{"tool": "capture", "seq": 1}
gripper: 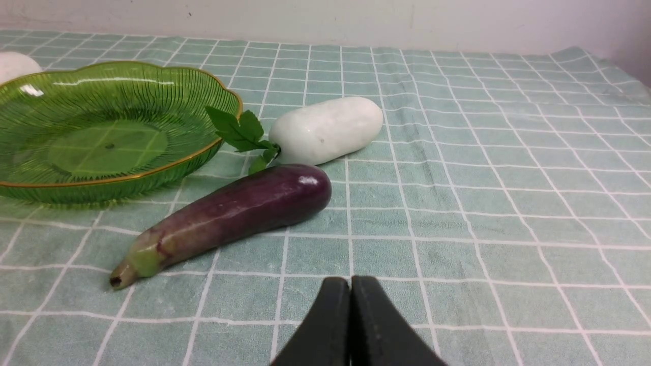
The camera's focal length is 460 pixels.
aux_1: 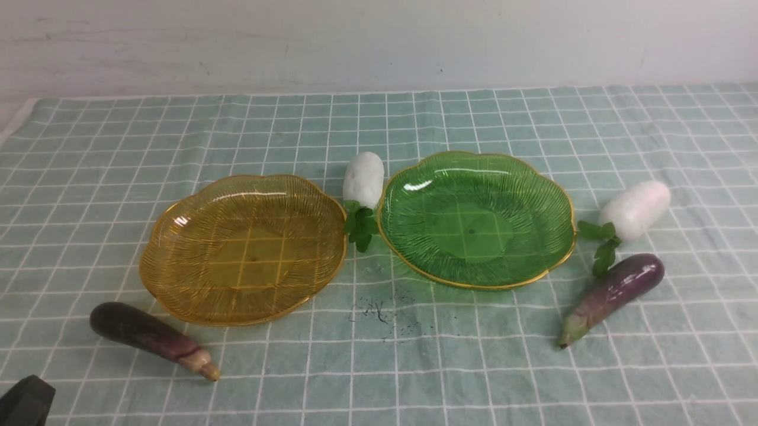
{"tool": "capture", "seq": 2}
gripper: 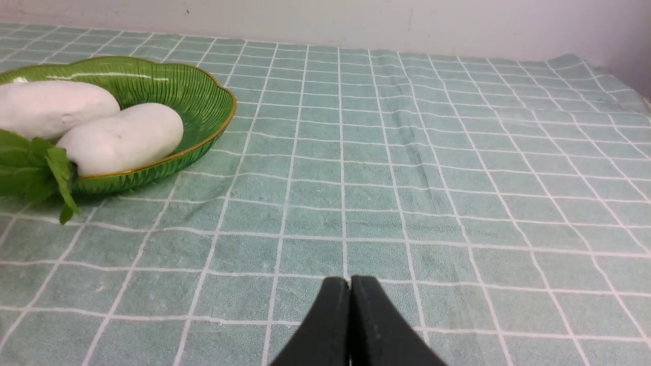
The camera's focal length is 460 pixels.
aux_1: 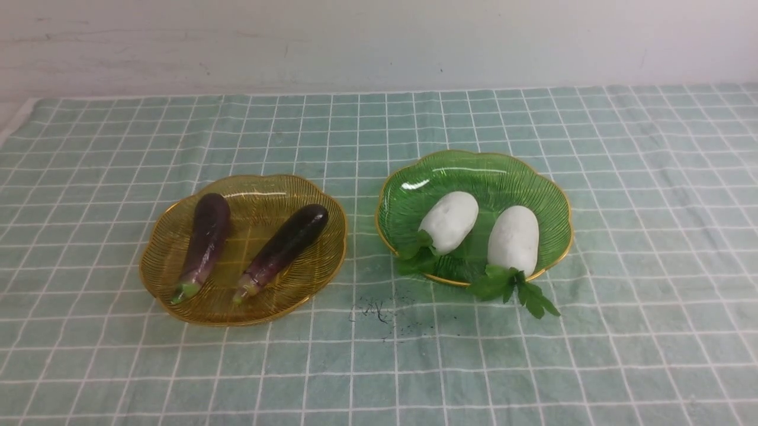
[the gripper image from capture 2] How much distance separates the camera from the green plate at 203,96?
484 millimeters
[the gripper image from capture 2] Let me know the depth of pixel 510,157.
480 millimeters
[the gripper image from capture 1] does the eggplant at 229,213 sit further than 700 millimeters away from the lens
no
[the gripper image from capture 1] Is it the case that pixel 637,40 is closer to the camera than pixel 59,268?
no
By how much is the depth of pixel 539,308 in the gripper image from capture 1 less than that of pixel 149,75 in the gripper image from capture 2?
200 millimeters
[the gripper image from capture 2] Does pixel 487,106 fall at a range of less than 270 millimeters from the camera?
no
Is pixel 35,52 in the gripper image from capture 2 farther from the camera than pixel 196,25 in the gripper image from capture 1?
no
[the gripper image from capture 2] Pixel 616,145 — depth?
522 millimeters
